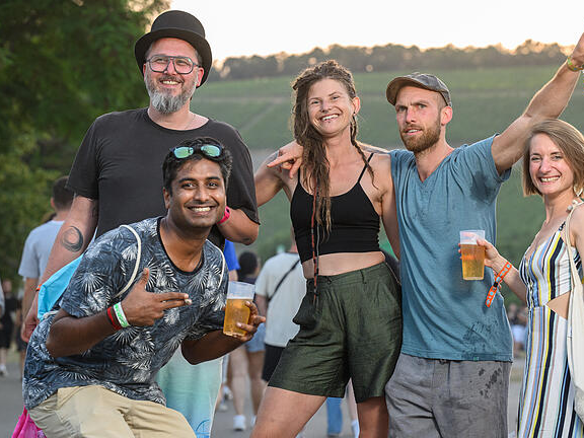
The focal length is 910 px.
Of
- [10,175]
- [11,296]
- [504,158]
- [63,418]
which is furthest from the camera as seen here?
[10,175]

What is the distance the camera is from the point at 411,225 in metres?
4.52

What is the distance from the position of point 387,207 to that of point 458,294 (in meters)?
0.62

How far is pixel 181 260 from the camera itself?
3.76 m

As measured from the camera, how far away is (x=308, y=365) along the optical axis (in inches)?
180

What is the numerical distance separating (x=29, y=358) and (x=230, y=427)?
7108 millimetres

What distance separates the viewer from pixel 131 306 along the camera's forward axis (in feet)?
11.4

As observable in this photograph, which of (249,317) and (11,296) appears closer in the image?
(249,317)

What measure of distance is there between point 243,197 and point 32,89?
1311 cm

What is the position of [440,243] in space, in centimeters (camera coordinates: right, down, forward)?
(72, 12, 444)

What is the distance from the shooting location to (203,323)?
408cm

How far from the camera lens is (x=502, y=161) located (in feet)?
14.6

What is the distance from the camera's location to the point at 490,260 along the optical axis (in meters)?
4.33

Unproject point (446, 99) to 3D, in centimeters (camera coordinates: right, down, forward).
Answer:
(80, -62, 470)

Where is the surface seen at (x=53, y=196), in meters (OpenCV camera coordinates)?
(-2.32, -0.22, 8.99)

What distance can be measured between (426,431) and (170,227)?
5.44ft

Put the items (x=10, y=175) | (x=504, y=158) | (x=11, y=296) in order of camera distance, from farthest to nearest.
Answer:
1. (x=10, y=175)
2. (x=11, y=296)
3. (x=504, y=158)

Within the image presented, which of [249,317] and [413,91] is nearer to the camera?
[249,317]

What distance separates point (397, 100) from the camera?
15.5 feet

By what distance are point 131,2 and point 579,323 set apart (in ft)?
42.8

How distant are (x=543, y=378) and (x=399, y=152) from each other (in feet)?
4.77

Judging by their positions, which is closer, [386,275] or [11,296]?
[386,275]

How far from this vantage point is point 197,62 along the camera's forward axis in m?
4.76
